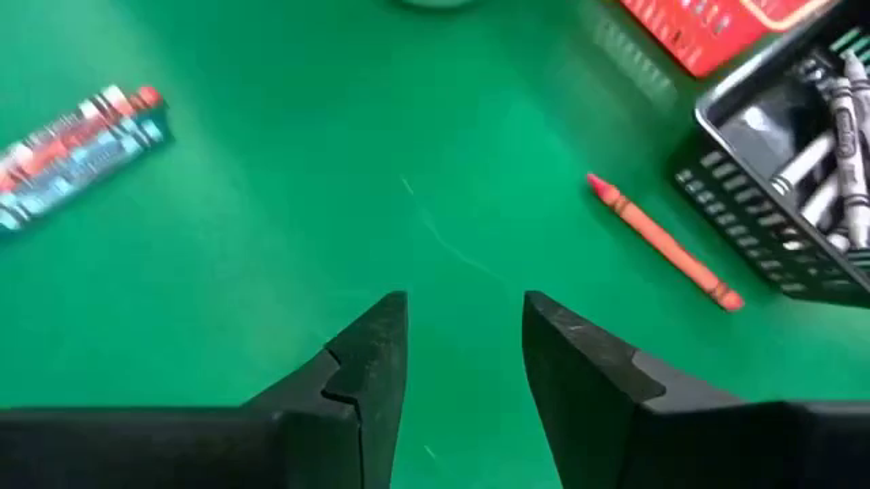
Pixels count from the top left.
**Do you need to move left to be aligned with the orange-red crayon at <657, 237>?
Options: No | Yes**
No

**Is the black bin at <723, 174> located on the left relative to the gripper in this image?
Options: Yes | No**
No

**22 centimeters forward along the gripper axis — would that still leave it short of the black bin at <723, 174>?
Options: Yes | No**
No

**How far does the hand have to reach forward to get level with the orange-red crayon at <657, 237>?
Options: 10 centimeters | 18 centimeters**
10 centimeters

